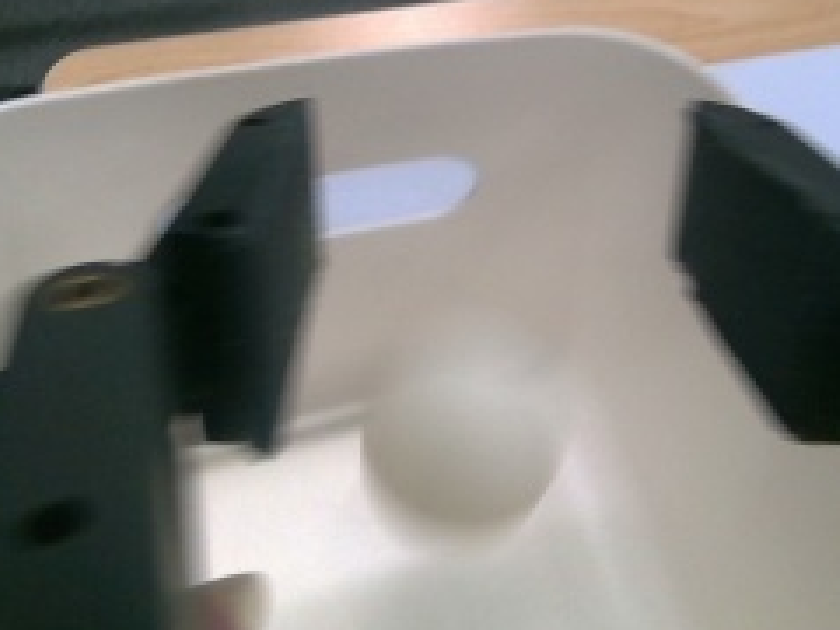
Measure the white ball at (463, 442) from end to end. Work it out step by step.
Actual span ≈ 6.6 cm
Opposite edges: (463, 327), (463, 530)
Span in the image = 530 - 327 = 203 px
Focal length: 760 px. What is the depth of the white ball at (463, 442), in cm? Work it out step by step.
Depth = focal length · actual span / span in the image = 760 · 6.6 / 203 = 24.7 cm
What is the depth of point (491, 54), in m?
0.18
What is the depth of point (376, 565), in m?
0.24
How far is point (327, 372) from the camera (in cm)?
25.3
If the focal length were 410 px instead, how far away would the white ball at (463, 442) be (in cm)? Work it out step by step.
Depth = focal length · actual span / span in the image = 410 · 6.6 / 203 = 13.3 cm
